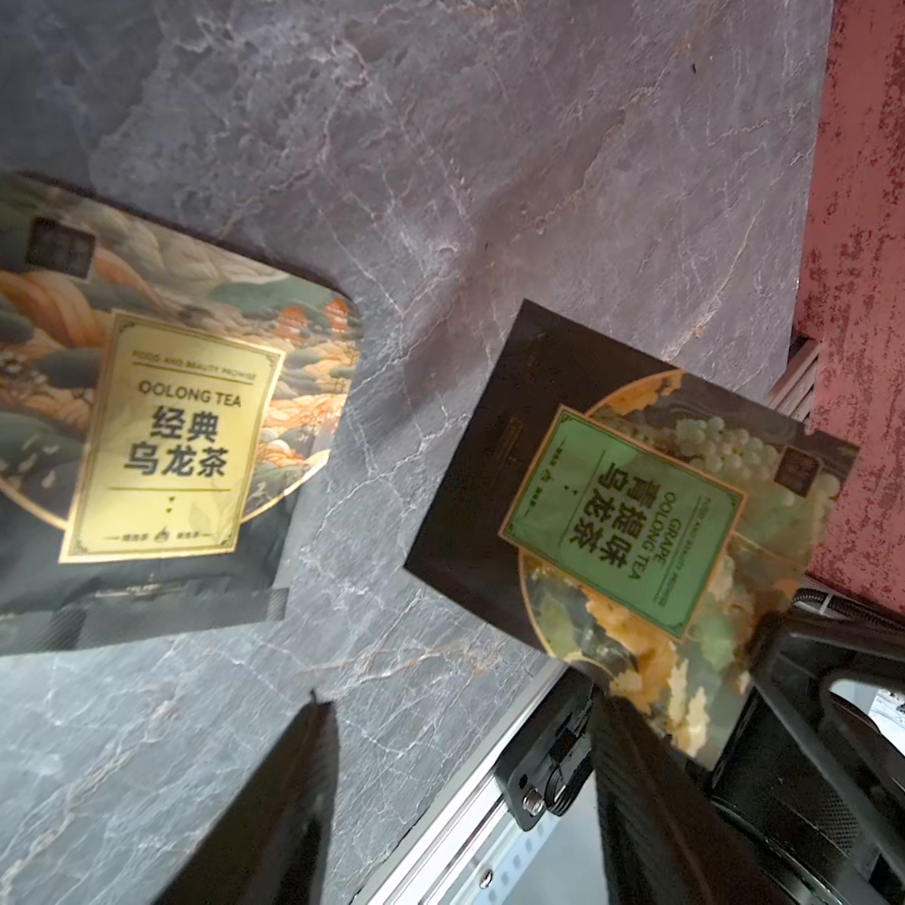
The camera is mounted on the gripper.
Does the green-labelled tea bag at column 626, row 509 fit in 39 millimeters of space side to side? -> no
So how long's the yellow label at column 136, row 443? Reply in plain English. -> I'd guess 51 millimeters.
I need the actual distance from the yellow label at column 136, row 443 to the green-labelled tea bag at column 626, row 509, not the on-screen one. Reply in plain English. -> ~113 millimeters
